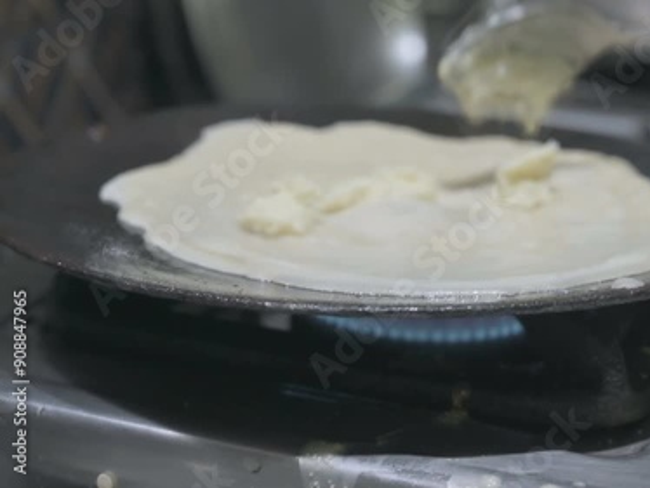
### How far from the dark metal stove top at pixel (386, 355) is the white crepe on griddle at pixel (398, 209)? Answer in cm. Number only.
8.7

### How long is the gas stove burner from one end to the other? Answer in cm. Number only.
8.6

